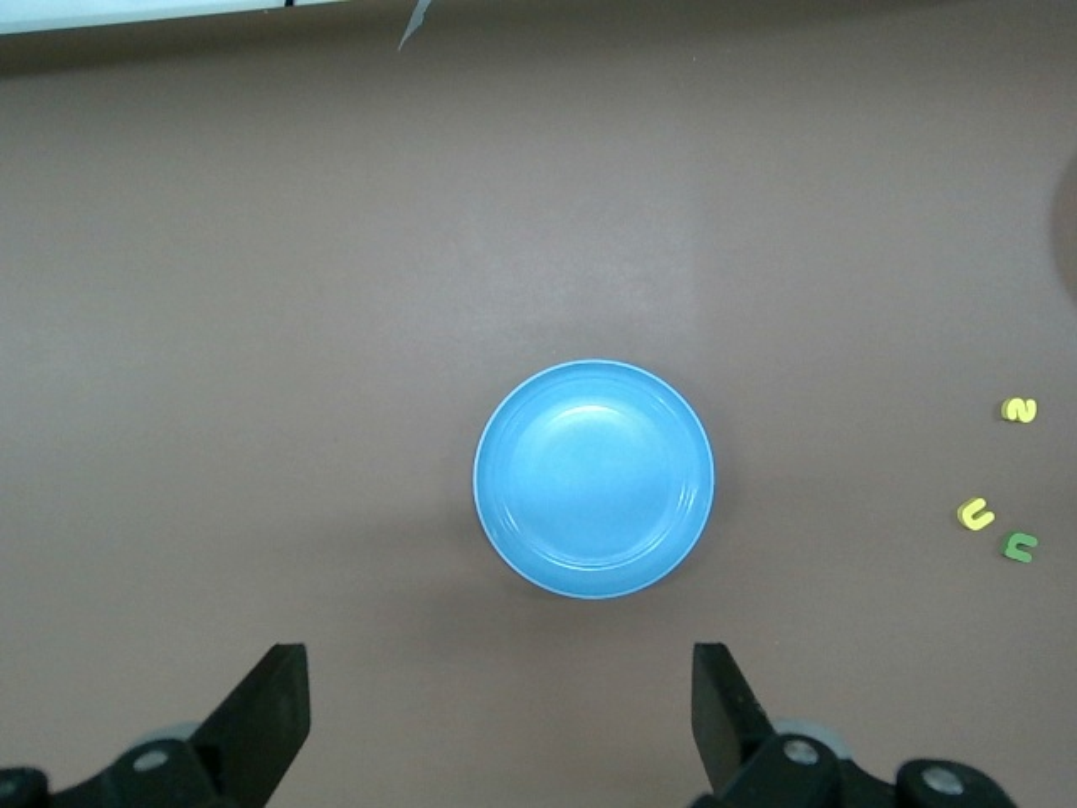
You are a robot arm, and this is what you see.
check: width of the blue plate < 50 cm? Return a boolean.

True

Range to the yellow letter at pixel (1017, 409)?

About 54.9 cm.

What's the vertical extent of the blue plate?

About 1.9 cm.

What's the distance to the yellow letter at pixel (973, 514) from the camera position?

About 55.4 cm.

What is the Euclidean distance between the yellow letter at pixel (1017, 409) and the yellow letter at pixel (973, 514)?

About 9.6 cm.

